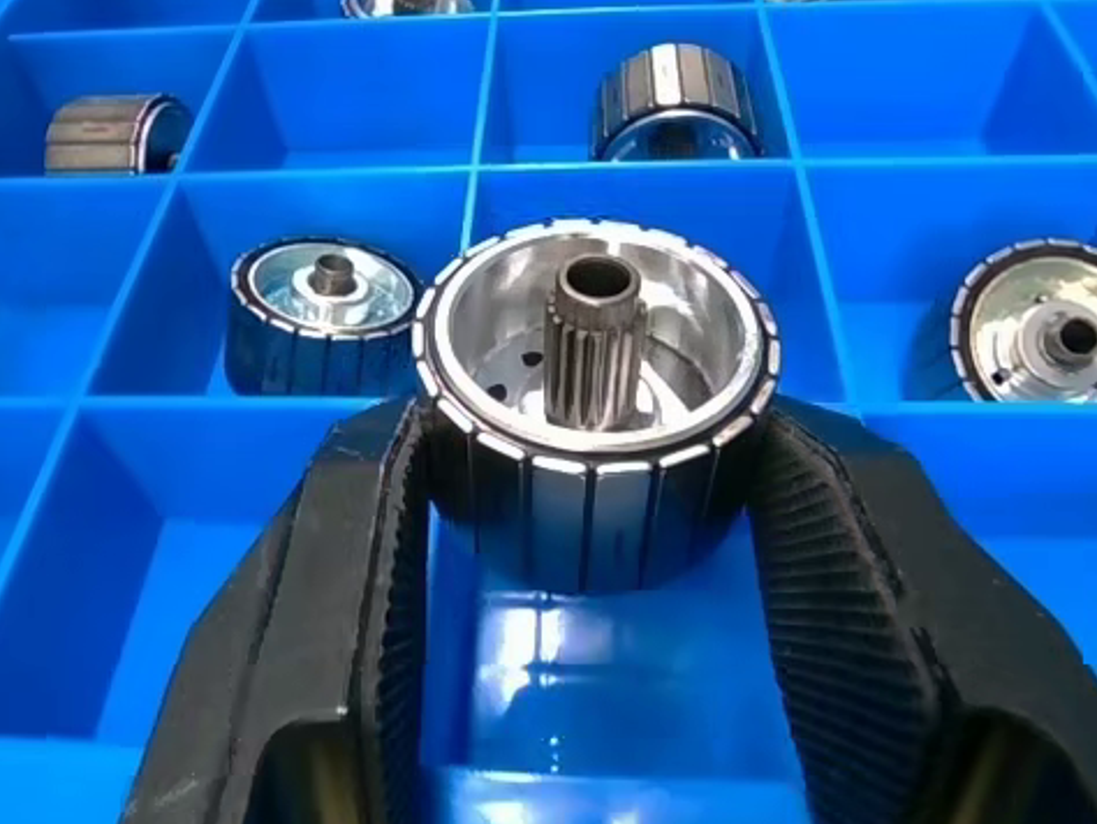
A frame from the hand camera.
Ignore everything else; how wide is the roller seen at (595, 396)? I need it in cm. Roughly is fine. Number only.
3

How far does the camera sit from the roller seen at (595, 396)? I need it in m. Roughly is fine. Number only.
0.09

